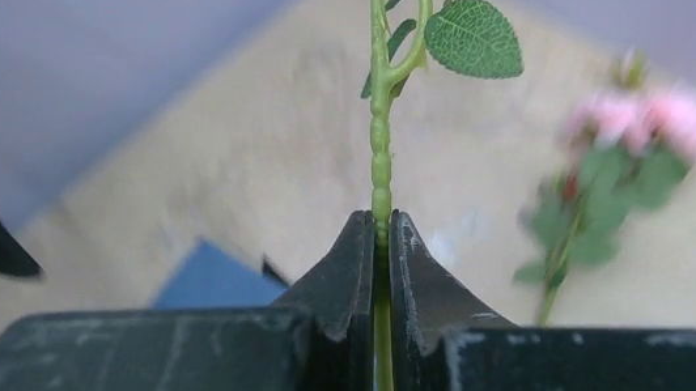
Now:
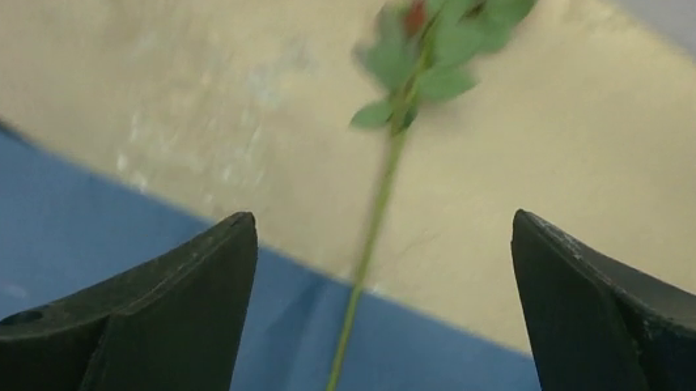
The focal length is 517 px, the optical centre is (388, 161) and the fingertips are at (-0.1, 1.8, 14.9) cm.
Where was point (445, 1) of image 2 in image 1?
[596, 175]
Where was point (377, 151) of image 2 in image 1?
[534, 301]
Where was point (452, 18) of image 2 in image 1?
[603, 188]
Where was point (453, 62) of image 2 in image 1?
[604, 227]
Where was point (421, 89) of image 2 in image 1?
[571, 254]
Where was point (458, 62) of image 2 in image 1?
[609, 227]
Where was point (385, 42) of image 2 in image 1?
[545, 206]
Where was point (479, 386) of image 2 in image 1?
out of view
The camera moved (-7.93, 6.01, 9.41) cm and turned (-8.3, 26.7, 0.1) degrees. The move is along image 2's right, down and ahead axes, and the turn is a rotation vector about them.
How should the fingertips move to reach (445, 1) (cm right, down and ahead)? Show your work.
Match in image 1: (596, 175)
Lens distortion: small
Corrected for the turn = (596, 175) rotated by (8.3, -26.7, -0.1) degrees = (345, 100)
Disparity in x = 345 - 445 = -100 px
Pixels from centre = 345 - 388 = -43 px
Depth = (focal length * move right - pixels from centre * move ahead) / disparity = (517 * (-7.93) - (-43) * 9.41) / (-100) = (-4099.81 - (-404.63)) / (-100) = -3695.18 / (-100) = 37.0 cm
Right of the camera = (x - centre x) * depth / focal length = (445 - 388) * 37.0 / 517 = 4.1 cm
Down from the camera = (y - centre y) * depth / focal length = (1 - 161) * 37.0 / 517 = -11.5 cm
From the fingertips = (right, down, depth) - fingertips = (4.1, -11.5, 37.0) - (-0.1, 1.8, 14.9) = (4.2, -13.3, 22.1) cm
Between the fingers? no
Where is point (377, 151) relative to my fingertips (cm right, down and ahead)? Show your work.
Match in image 1: (534, 301)
Lens distortion: small
Corrected for the turn = (534, 301) rotated by (8.3, -26.7, -0.1) degrees = (287, 220)
Disparity in x = 287 - 377 = -90 px
Pixels from centre = 287 - 388 = -101 px
Depth = (focal length * move right - pixels from centre * move ahead) / disparity = (517 * (-7.93) - (-101) * 9.41) / (-90) = (-4099.81 - (-950.41)) / (-90) = -3149.4 / (-90) = 35.0 cm
Right of the camera = (x - centre x) * depth / focal length = (377 - 388) * 35.0 / 517 = -0.7 cm
Down from the camera = (y - centre y) * depth / focal length = (151 - 161) * 35.0 / 517 = -0.7 cm
From the fingertips = (right, down, depth) - fingertips = (-0.7, -0.7, 35.0) - (-0.1, 1.8, 14.9) = (-0.6, -2.5, 20.1) cm
Between the fingers? no
